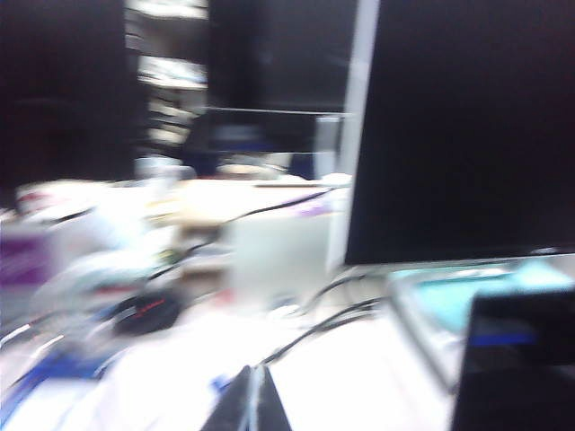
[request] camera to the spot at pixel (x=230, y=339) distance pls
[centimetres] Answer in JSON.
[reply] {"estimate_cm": 59.1}
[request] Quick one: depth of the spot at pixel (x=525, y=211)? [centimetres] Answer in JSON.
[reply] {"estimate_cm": 46.6}
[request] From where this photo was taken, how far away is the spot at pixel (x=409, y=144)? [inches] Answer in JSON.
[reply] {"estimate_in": 15.8}
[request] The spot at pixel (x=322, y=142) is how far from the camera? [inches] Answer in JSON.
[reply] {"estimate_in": 29.1}
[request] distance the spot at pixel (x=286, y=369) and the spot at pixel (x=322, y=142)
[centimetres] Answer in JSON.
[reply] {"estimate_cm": 39.6}
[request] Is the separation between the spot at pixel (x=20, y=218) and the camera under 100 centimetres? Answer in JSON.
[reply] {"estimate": true}
